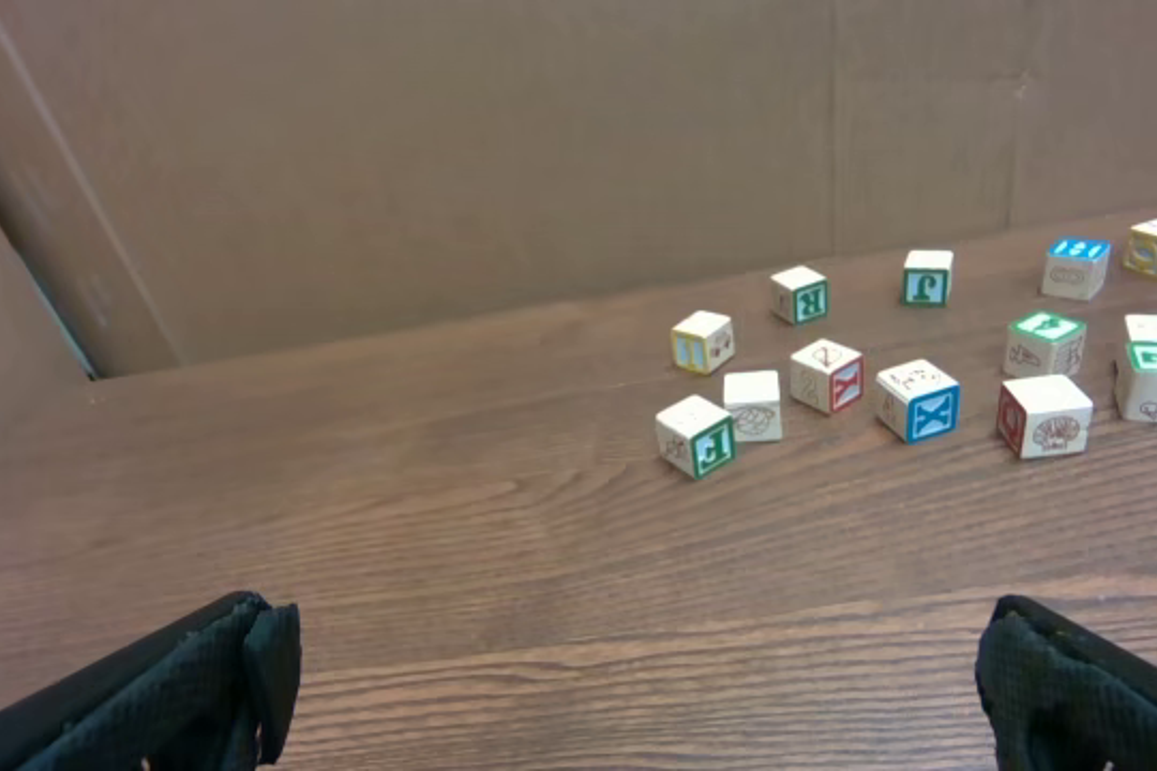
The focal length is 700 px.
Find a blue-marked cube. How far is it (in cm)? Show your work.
Location: (915, 388)
Endpoints: (918, 360), (918, 442)
Span in pixels = 442 - 360 = 82 px
Physical span ≈ 4.5 cm
Distance from the camera = focal length · physical span / span in pixels = 700 · 4.5 / 82 = 38.4 cm
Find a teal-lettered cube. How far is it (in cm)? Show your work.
Location: (924, 292)
Endpoints: (926, 251), (926, 305)
Span in pixels = 305 - 251 = 54 px
Physical span ≈ 3.8 cm
Distance from the camera = focal length · physical span / span in pixels = 700 · 3.8 / 54 = 49.3 cm
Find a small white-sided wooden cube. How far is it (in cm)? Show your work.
Location: (1044, 403)
Endpoints: (1044, 375), (1044, 455)
Span in pixels = 455 - 375 = 80 px
Physical span ≈ 4.0 cm
Distance from the camera = focal length · physical span / span in pixels = 700 · 4.0 / 80 = 35.0 cm
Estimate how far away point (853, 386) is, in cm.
41.1
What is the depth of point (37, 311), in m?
0.67
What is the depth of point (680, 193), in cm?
59.3
